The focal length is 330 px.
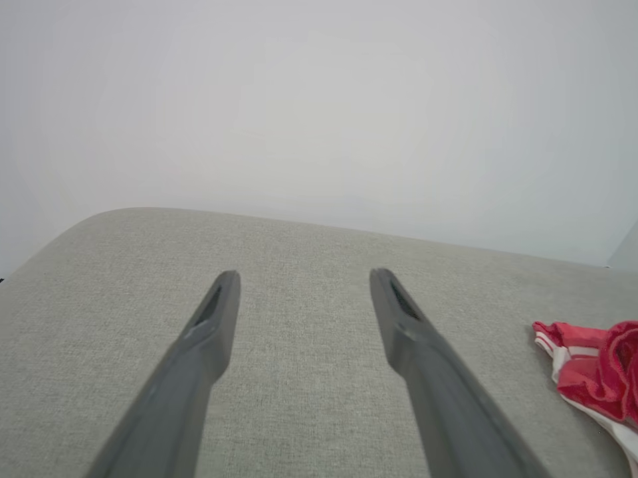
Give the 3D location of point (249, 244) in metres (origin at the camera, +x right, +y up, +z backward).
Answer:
(-0.086, -0.006, -0.393)

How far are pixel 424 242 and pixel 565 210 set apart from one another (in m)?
0.42

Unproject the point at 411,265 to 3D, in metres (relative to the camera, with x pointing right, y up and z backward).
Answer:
(0.110, -0.031, -0.393)

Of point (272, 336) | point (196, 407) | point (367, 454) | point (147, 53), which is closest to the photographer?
point (196, 407)

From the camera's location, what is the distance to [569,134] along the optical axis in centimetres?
58.9

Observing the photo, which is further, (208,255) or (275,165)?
(275,165)

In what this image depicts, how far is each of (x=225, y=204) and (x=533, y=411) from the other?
0.53 metres

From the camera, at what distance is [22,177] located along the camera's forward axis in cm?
55.3

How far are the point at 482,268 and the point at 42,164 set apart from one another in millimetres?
736

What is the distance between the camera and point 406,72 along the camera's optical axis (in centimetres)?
51.6

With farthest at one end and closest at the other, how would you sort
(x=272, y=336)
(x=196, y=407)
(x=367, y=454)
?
(x=272, y=336) > (x=367, y=454) > (x=196, y=407)

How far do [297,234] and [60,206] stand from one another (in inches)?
19.55

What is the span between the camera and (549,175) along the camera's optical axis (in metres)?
0.63

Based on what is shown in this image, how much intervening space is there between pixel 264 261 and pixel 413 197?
376 millimetres

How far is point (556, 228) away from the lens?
27.12 inches

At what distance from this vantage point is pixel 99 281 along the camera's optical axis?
31.0cm

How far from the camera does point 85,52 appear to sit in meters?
0.46

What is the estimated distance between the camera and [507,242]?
0.70m

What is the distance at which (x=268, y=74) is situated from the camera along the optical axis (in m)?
0.50

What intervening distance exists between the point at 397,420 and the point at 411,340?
18.3cm

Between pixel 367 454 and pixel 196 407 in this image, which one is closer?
pixel 196 407

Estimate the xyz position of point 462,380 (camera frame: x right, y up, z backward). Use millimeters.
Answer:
(27, -27, -64)

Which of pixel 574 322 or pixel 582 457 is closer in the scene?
pixel 582 457
